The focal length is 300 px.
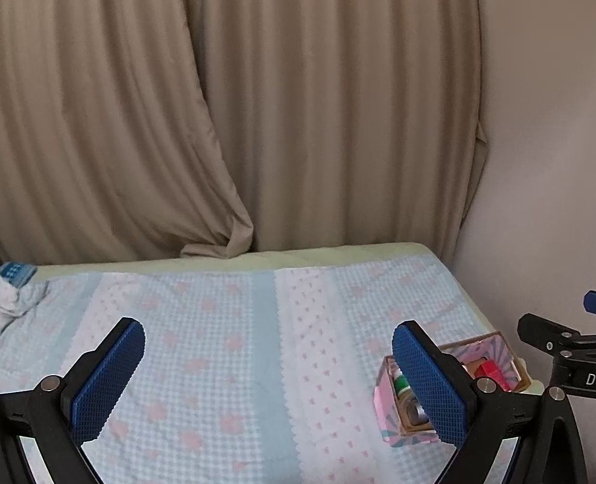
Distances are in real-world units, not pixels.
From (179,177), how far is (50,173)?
0.51 m

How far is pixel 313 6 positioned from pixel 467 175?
0.76 metres

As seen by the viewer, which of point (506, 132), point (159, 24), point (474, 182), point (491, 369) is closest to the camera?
point (491, 369)

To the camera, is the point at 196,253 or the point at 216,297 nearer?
the point at 216,297

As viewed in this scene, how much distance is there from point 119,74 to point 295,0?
0.57m

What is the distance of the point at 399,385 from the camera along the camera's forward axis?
0.52 metres

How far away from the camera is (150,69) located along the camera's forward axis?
0.66 metres

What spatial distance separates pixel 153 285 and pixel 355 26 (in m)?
1.03

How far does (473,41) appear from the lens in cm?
69.2

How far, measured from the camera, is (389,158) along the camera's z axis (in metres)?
0.96

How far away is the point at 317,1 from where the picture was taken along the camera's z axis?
64.8 centimetres

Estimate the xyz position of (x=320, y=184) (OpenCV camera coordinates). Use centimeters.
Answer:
(7.6, -19.2, 97.6)

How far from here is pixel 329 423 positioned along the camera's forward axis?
1.670 ft

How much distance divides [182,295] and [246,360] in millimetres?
303

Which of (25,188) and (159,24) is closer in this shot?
(159,24)

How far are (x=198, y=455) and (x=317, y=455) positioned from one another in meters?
0.23

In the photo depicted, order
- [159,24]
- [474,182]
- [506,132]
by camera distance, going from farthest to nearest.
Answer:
1. [474,182]
2. [506,132]
3. [159,24]

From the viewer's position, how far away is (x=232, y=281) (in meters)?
0.88

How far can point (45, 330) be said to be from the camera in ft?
2.01

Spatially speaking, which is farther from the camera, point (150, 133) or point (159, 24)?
point (150, 133)

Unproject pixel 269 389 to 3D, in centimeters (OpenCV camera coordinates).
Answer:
(-5.5, 31.8, 57.6)

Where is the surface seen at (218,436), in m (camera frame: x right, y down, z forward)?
(-0.146, 0.383, 0.469)

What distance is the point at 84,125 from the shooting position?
72.6 centimetres
